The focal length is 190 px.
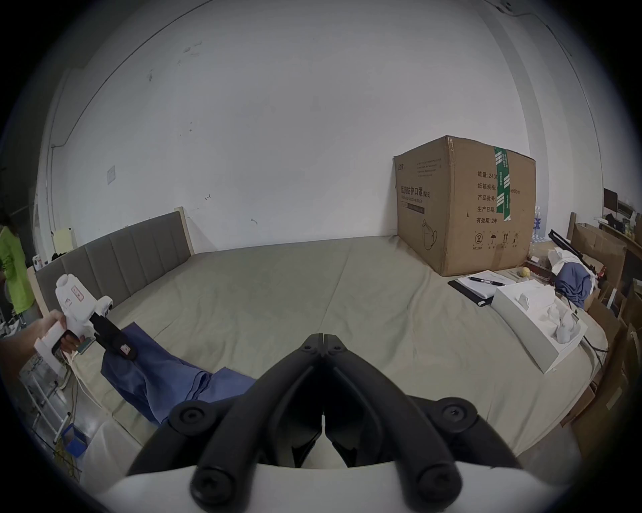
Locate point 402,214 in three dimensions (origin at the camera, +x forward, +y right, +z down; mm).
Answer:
(1020, 475, -248)

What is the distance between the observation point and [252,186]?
3.680 feet

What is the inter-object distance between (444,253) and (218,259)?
1.176m

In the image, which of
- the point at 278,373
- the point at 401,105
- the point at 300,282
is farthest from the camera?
the point at 401,105

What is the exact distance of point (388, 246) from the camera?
95.5 centimetres

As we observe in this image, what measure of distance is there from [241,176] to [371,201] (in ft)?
2.773

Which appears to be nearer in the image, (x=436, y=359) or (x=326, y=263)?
(x=436, y=359)

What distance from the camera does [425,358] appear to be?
0.311m

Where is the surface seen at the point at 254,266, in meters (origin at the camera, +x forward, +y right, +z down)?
(0.877, -0.317, 0.047)

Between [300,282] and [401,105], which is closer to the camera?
[300,282]

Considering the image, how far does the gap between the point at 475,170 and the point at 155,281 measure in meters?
1.584

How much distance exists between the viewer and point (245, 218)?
1.197m

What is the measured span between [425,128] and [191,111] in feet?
5.398

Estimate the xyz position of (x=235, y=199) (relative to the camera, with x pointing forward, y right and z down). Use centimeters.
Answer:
(115.3, -56.5, -38.3)

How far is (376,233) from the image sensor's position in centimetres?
118.5

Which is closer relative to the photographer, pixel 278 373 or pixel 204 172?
pixel 278 373

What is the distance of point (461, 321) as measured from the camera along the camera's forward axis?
1.242 feet

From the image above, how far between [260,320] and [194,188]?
119.5 cm

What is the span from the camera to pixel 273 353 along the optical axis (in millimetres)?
375

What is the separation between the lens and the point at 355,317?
0.467 meters

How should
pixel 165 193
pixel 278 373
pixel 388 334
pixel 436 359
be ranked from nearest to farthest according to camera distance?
pixel 278 373
pixel 436 359
pixel 388 334
pixel 165 193

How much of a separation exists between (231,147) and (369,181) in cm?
92.3

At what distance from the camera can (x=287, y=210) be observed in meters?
1.167
